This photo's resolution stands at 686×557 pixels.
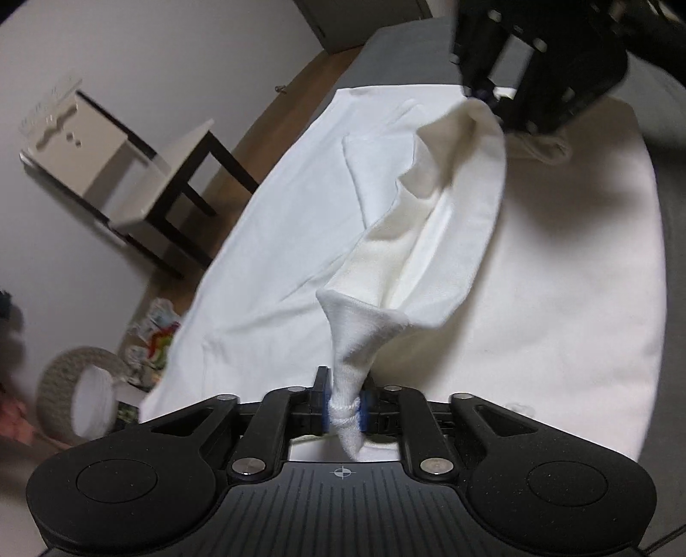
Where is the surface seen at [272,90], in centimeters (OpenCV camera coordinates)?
(-42.6, -127.6, 164.0)

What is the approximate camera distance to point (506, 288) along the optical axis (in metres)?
0.171

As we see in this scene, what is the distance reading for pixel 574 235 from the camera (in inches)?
6.42

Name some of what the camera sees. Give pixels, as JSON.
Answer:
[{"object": "white garment", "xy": [429, 223]}, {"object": "grey bed", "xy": [675, 274]}]

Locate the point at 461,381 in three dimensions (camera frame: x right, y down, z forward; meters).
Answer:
(0.064, 0.044, 0.160)

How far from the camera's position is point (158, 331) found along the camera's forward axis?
1057 millimetres

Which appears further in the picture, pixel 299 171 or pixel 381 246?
pixel 299 171

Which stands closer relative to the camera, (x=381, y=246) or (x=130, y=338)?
(x=381, y=246)

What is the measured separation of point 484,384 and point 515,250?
8.6cm

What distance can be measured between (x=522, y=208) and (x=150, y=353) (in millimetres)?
1187

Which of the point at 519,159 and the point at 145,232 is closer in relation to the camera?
the point at 519,159

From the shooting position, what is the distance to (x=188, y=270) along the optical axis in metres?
1.263

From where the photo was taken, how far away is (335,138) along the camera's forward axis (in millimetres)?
325

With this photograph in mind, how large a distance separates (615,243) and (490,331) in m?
0.107

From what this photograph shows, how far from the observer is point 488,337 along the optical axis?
16.3cm

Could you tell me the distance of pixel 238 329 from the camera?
0.251m

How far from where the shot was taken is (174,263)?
1.302 meters

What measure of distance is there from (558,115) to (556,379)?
0.143 metres
